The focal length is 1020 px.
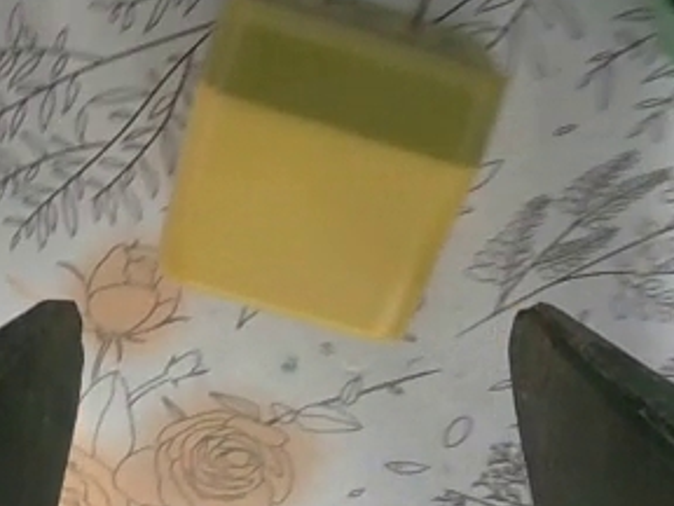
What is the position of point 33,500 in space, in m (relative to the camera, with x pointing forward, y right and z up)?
(0.125, -0.038, -0.030)

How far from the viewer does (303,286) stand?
0.493ft

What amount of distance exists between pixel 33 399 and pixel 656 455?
7.3 cm

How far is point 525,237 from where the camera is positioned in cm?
17.3

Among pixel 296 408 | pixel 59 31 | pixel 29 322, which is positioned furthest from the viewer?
pixel 296 408

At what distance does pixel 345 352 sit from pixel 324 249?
0.041 metres

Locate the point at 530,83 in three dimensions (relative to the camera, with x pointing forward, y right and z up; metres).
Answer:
(0.162, 0.031, 0.027)

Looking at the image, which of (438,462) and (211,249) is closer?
(211,249)

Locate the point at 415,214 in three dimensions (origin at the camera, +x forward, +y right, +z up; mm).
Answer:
(144, 11, 6)

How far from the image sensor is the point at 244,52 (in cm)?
13.4

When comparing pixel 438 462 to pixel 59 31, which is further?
pixel 438 462

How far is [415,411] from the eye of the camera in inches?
7.40

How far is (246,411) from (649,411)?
0.100 metres

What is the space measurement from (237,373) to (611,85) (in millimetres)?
82

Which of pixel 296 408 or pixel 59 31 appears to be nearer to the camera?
pixel 59 31

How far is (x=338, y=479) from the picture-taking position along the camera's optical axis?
19.5 centimetres

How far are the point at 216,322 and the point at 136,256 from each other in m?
0.018

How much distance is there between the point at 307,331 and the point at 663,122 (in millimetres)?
70

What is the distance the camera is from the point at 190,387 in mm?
187

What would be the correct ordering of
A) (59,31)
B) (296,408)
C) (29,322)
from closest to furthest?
1. (29,322)
2. (59,31)
3. (296,408)

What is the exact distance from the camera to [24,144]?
16.7 centimetres

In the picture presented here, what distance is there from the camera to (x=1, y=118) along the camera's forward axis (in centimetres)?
16.5

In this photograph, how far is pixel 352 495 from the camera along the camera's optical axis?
0.196m
